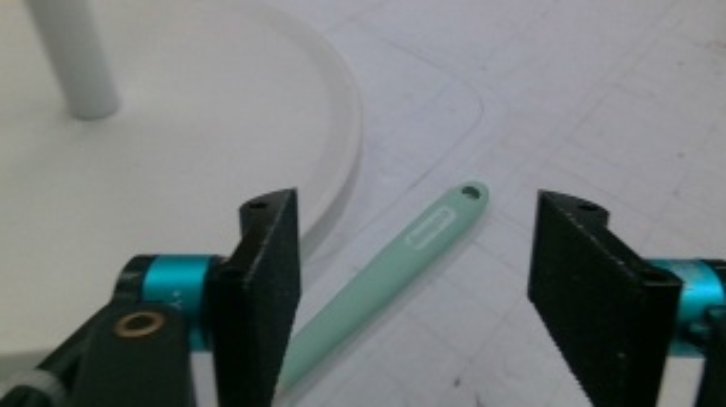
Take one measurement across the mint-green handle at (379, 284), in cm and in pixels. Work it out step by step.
Physical span ~ 1.4 cm
Endpoints: (365, 268), (393, 299)
Span in the image = sqrt((393 - 365)**2 + (299 - 268)**2) = 42 px
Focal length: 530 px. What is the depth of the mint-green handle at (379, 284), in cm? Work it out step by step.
Depth = focal length * physical span / span in the image = 530 * 1.4 / 42 = 17.7 cm
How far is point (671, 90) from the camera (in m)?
0.27
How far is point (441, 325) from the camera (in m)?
0.16
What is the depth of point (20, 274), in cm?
15.1
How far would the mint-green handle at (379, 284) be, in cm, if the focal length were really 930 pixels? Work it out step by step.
Depth = focal length * physical span / span in the image = 930 * 1.4 / 42 = 31.0 cm
